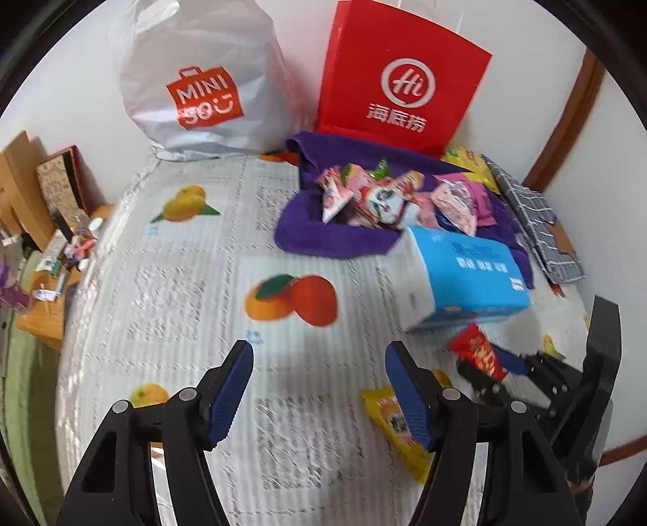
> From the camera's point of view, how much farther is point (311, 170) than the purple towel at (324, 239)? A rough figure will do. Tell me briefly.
That's about 0.07 m.
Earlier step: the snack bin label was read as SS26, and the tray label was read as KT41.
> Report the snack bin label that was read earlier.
SS26
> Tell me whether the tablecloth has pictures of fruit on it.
Yes, the tablecloth has pictures of fruit on it.
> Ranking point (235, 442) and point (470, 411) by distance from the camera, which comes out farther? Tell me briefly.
The farther one is point (235, 442).
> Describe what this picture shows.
A wrist-camera view shows black gripper fingers over a table with a fruit-patterned cloth, holding shopping bags, a purple cloth piled with wrapped snacks, a blue and white box and some loose snack packets.
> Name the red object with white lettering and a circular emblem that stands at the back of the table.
It is a red shopping bag.
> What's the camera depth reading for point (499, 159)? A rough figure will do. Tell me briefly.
I'd say 0.49 m.
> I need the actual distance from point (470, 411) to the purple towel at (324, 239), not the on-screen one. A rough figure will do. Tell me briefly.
approx 0.19 m
